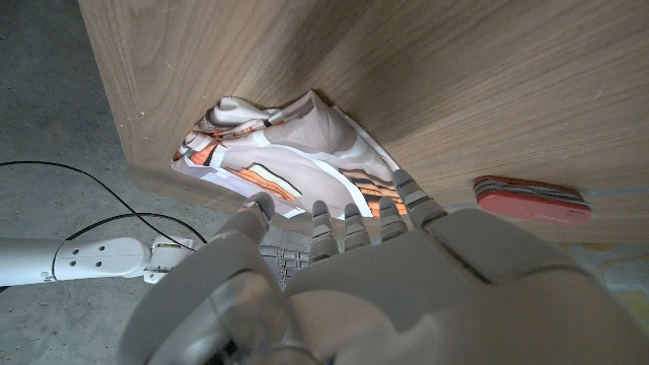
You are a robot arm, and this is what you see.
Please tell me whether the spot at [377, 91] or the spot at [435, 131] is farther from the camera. the spot at [435, 131]
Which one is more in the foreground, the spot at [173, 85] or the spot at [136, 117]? the spot at [173, 85]
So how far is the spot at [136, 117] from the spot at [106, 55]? 11.6 centimeters
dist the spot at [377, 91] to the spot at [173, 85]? 19.7 centimeters
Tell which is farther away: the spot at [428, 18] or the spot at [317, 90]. the spot at [317, 90]
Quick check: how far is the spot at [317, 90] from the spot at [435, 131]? 11.5 centimeters
